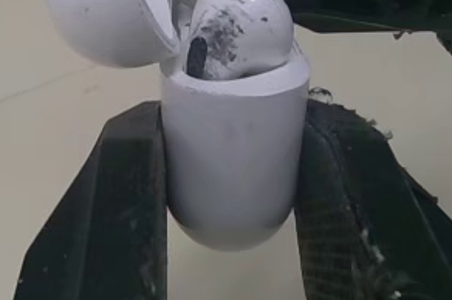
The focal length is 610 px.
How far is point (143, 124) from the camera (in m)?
0.084
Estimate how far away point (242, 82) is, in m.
0.076
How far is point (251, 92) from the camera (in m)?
0.075
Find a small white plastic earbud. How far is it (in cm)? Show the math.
Location: (242, 33)
Edge pixels: (191, 27), (293, 27)
Apparent size = 293 - 191 = 102 px
Actual size: about 1.3 cm
Distance = focal length * actual size / apparent size = 610 * 1.3 / 102 = 7.8 cm
